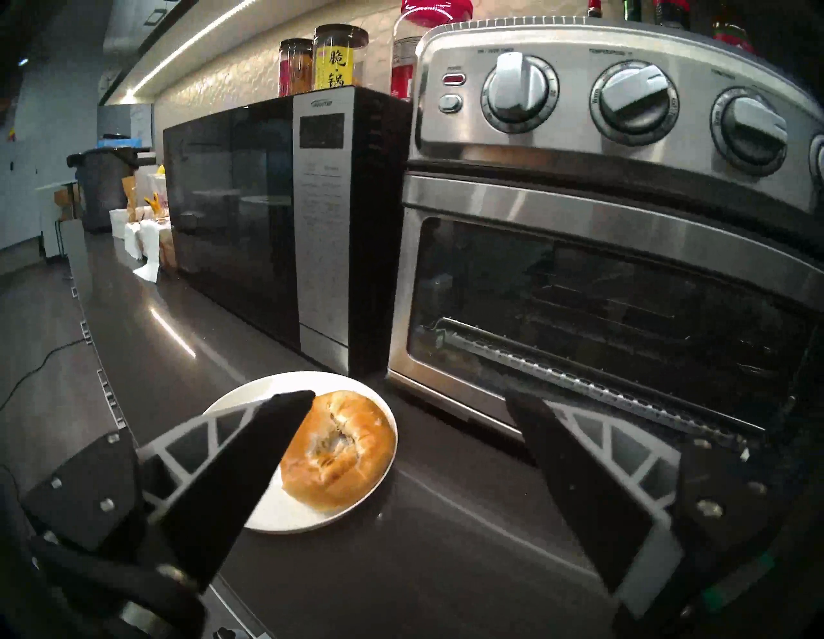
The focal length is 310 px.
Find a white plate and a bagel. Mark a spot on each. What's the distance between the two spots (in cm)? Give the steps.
White plate: at (278, 513), depth ≈ 21.2 cm
Bagel: at (339, 453), depth ≈ 23.3 cm
Difference across the image ≈ 5.9 cm
Depth difference = 23.3 − 21.2 = 2.1 cm
Straight-line distance = √(difference across the image² + depth difference²) = √(5.9² + 2.1²) = 6.3 cm
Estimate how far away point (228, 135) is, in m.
0.362
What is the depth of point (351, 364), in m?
0.348
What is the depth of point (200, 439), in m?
0.072
